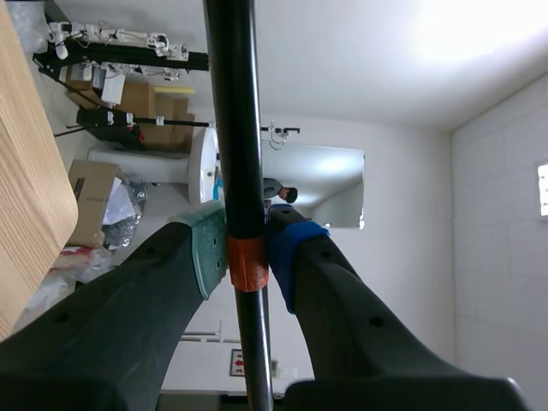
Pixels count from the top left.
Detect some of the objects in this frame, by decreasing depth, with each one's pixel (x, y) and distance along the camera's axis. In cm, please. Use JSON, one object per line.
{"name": "wall mirror", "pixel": [328, 181], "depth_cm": 248.9}
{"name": "cardboard box", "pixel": [178, 139], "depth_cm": 223.5}
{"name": "cardboard box", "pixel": [138, 98], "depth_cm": 201.1}
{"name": "white sink", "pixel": [196, 169], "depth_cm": 198.0}
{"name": "clear plastic bag", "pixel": [120, 234], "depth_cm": 196.9}
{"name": "cardboard box", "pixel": [92, 182], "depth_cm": 185.0}
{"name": "black metal stand", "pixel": [88, 119], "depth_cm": 184.5}
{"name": "clear plastic bag", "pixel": [84, 265], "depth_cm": 180.9}
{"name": "cardboard box", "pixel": [73, 78], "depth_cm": 175.8}
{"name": "white robot arm", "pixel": [59, 32], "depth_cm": 143.8}
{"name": "clear plastic bag", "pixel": [29, 21], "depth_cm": 130.4}

